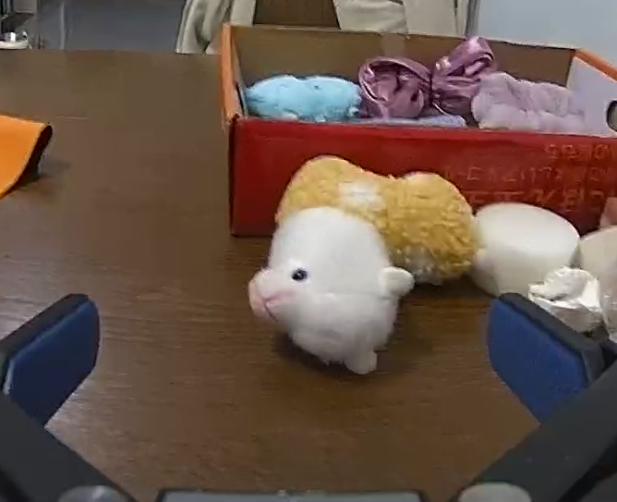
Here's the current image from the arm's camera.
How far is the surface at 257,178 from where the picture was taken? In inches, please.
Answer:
about 14.4 inches
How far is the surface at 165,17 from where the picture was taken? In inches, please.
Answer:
about 152.0 inches
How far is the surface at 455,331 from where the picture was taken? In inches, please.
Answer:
about 12.9 inches
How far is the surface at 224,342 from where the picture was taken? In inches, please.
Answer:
about 12.1 inches
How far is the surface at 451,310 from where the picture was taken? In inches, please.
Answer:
about 13.5 inches
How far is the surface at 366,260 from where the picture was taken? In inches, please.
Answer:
about 11.5 inches
